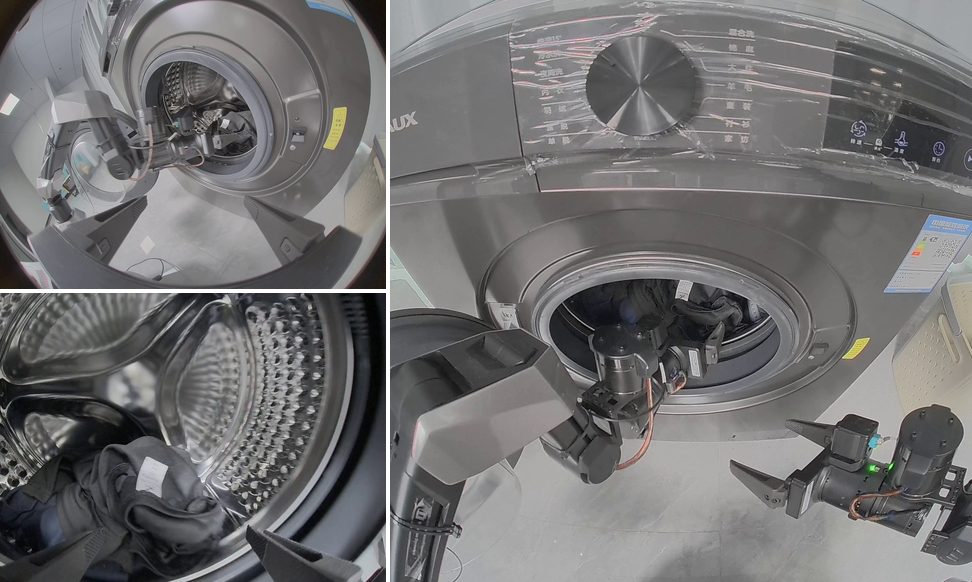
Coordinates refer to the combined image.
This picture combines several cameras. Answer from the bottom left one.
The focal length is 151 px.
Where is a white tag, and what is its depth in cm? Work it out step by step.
Position in the image: (151, 476)
Endpoints: (139, 472), (163, 480)
Span in pixels = √((163 − 139)² + (480 − 472)²) = 25 px
Actual span ≈ 2.1 cm
Distance = focal length × actual span / span in pixels = 151 × 2.1 / 25 = 12.7 cm
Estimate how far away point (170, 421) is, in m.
0.267
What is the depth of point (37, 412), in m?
0.209
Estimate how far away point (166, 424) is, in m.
0.266
